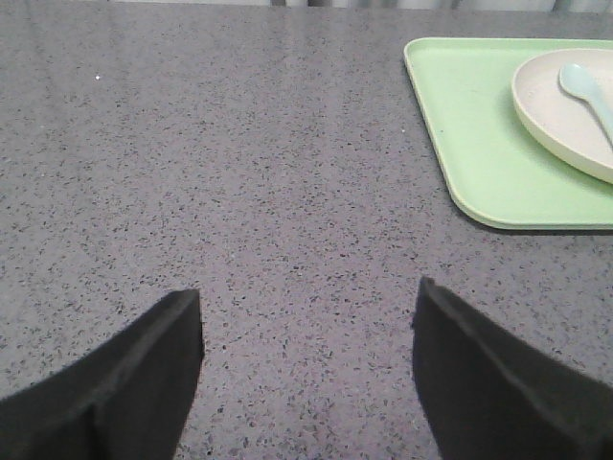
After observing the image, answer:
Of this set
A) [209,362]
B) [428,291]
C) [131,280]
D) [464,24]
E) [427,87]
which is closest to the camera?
[428,291]

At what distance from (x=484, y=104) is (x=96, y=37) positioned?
0.400 m

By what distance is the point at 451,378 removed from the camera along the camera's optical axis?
95 millimetres

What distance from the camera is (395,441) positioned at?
0.728 ft

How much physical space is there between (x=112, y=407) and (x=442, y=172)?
0.325 metres

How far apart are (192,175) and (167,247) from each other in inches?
2.77

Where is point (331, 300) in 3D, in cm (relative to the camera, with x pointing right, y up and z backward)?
(1.4, -5.4, -27.6)

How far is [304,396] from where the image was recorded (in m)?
0.236

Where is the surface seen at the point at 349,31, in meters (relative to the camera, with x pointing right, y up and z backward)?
(0.047, 0.200, -0.532)

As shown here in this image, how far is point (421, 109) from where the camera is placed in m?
0.407

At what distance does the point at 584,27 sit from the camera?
55.9cm

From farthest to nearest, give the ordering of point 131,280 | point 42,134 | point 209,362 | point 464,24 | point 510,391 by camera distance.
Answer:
point 464,24, point 42,134, point 131,280, point 209,362, point 510,391

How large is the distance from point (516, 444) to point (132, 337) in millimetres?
67

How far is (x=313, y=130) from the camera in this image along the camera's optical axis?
1.299 feet

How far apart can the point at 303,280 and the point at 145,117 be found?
21.6 cm

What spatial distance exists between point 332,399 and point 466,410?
6.24 inches

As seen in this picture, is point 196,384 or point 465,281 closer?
point 196,384

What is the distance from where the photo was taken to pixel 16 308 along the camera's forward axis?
0.268 m

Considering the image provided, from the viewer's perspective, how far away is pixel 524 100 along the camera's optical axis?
42.1 centimetres

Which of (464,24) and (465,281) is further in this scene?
(464,24)

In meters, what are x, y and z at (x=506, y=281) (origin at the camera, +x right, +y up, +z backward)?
(0.122, -0.045, -0.291)

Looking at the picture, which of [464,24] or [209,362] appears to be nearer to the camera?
[209,362]

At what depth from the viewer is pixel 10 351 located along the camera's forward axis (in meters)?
0.250
